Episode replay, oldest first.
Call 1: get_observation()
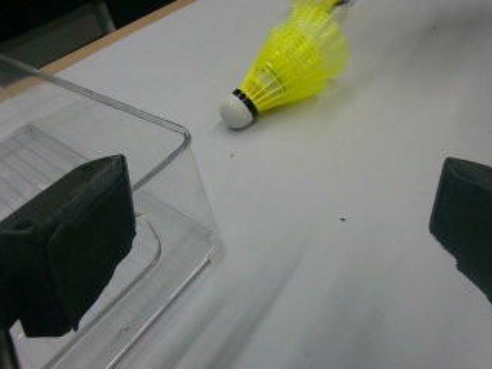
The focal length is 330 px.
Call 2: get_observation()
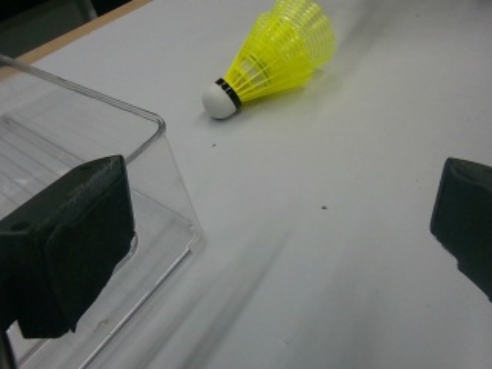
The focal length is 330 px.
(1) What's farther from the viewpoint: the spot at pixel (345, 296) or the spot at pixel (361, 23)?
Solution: spot at pixel (361, 23)
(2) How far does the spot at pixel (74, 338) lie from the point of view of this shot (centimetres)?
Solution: 15.8
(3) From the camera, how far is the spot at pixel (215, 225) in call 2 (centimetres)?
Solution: 19.4
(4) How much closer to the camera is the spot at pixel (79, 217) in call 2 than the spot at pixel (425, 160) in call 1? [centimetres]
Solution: 14.0
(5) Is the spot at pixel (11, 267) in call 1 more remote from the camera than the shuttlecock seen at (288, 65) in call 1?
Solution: no
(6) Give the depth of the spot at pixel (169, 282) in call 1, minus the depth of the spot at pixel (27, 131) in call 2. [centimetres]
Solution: -11.0
